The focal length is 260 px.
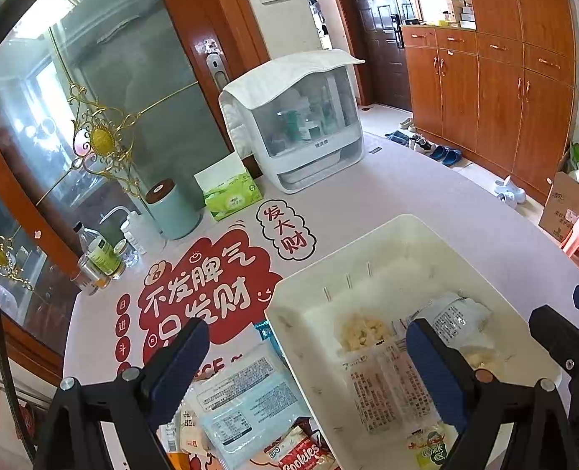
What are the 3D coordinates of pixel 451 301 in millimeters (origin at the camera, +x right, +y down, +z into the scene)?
(193, 78, 255)

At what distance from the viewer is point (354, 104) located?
530 millimetres

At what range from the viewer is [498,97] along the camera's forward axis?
106.2 cm

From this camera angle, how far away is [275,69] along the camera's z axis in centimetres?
44.4

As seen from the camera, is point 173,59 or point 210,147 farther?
point 210,147

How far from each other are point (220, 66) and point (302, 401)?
708 millimetres

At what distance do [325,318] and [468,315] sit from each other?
20.1 cm

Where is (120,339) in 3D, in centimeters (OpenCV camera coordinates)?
(-38.6, 22.6, 45.3)

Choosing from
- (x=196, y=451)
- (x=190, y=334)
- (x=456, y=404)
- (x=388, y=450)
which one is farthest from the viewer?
(x=196, y=451)

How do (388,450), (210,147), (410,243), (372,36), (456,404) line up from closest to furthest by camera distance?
(456,404) < (388,450) < (410,243) < (210,147) < (372,36)

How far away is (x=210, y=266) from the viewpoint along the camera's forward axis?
52.4cm

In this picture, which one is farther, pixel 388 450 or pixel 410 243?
pixel 410 243

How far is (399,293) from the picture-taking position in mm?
349

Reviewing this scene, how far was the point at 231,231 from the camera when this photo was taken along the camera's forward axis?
0.586 meters

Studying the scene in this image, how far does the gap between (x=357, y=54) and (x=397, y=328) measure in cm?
328.3

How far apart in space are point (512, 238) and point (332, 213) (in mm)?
369

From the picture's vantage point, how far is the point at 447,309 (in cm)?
25.2

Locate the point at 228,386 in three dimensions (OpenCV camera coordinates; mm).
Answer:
(-78, 184, 270)

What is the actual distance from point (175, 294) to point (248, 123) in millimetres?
387

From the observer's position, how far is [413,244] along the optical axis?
361 millimetres

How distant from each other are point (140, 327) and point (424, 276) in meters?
0.560

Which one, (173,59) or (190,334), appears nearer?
(190,334)

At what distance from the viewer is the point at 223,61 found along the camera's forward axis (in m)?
0.528
